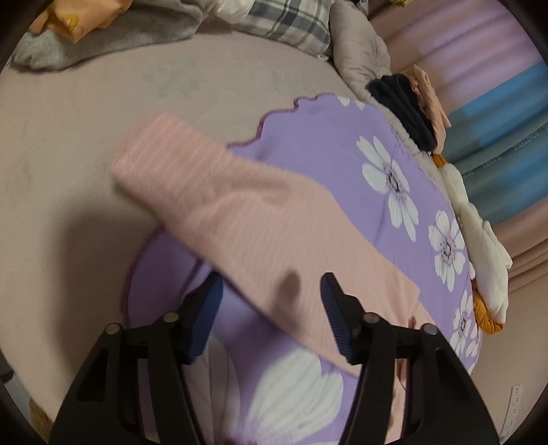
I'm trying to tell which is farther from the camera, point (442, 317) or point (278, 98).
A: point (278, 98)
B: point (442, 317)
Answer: B
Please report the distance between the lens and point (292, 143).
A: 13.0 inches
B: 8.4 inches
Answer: B
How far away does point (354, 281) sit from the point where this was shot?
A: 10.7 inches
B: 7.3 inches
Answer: B
